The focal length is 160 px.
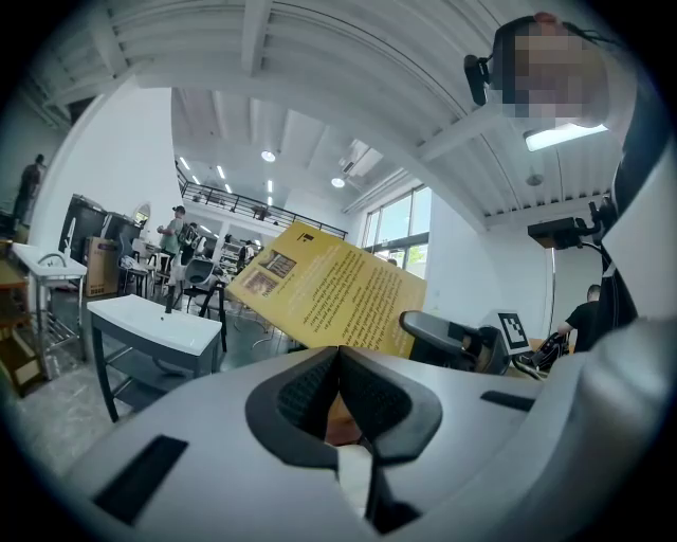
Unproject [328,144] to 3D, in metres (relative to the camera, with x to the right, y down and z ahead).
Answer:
(-0.366, -4.370, 4.695)

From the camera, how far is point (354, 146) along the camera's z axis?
4559 millimetres

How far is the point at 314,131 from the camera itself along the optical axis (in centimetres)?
418.6

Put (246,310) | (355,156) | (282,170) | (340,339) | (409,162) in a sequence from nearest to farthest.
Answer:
(340,339) → (409,162) → (246,310) → (355,156) → (282,170)

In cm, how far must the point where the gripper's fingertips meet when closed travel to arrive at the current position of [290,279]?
11.2

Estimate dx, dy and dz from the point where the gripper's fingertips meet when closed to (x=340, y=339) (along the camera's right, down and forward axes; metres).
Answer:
(-0.007, 0.021, 0.053)

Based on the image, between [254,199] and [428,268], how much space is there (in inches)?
292.82

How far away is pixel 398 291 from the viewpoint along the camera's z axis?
0.20 meters

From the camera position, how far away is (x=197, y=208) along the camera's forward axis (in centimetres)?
526.1

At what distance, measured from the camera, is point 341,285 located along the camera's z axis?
0.20m

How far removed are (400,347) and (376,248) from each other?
6.26 metres

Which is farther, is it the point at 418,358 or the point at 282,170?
the point at 282,170

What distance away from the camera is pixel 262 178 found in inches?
234.46

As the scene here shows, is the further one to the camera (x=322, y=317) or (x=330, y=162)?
(x=330, y=162)

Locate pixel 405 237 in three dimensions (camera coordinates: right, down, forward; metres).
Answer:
(2.173, -1.063, 4.922)

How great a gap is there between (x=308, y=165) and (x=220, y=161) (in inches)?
143.04

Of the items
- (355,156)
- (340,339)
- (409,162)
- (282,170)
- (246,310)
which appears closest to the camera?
(340,339)

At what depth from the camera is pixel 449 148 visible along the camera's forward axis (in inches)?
51.38

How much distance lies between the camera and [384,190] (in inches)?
225.89

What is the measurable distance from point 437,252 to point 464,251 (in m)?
0.69

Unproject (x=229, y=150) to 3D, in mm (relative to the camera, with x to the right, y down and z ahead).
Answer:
(-4216, -4587, 4548)

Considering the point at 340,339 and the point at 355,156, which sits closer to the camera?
the point at 340,339

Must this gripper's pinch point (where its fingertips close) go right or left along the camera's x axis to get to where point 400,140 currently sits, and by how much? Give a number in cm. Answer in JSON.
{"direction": "right", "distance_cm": 69.2}

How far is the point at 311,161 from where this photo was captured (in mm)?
5626

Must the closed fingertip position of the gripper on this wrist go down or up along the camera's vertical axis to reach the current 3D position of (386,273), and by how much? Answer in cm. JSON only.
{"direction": "up", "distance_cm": 4.9}

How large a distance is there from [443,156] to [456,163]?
0.772 feet

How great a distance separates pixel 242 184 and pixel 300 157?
286.6cm
